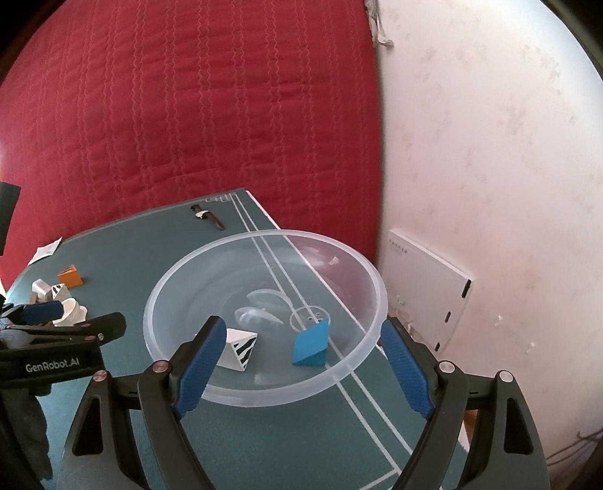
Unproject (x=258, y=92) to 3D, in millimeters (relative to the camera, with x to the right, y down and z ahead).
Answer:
(-121, -468, 535)

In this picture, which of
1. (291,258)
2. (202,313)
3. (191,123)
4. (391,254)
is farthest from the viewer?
(391,254)

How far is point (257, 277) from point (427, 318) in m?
0.733

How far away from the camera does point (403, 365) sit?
3.15 inches

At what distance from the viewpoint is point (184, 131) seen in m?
0.515

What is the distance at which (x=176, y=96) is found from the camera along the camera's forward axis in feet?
1.497

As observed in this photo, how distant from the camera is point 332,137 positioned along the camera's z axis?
2.218 ft

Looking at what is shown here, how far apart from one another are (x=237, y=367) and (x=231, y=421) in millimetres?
46

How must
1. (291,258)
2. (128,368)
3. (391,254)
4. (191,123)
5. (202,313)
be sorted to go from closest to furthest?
(128,368) → (202,313) → (291,258) → (191,123) → (391,254)

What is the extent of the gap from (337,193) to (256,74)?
1.561 ft

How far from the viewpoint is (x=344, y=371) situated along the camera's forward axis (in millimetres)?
133

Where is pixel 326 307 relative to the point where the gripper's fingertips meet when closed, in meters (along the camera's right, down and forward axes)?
(0.025, 0.014, 0.099)

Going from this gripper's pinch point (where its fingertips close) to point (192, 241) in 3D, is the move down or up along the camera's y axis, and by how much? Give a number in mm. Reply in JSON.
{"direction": "up", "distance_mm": 64}

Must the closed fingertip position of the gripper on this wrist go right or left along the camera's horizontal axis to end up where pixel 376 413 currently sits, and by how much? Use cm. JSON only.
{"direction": "right", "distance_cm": 5.2}

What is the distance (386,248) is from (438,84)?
0.663m

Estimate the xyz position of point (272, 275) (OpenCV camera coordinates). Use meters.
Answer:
(-0.035, 0.023, 0.277)

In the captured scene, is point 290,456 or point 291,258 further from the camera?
point 291,258

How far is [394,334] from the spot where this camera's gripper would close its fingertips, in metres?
0.054

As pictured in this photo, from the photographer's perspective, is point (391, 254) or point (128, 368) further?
point (391, 254)

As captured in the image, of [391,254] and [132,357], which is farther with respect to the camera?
[391,254]

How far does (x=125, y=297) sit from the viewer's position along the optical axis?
24.1cm

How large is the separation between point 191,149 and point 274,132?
0.243 metres

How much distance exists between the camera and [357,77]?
0.603 m

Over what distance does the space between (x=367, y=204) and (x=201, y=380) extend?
33.73 inches

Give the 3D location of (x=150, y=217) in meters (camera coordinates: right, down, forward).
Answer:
(-0.381, -0.099, 0.498)

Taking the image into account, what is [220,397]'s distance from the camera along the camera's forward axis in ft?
0.379

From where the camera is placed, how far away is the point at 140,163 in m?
0.503
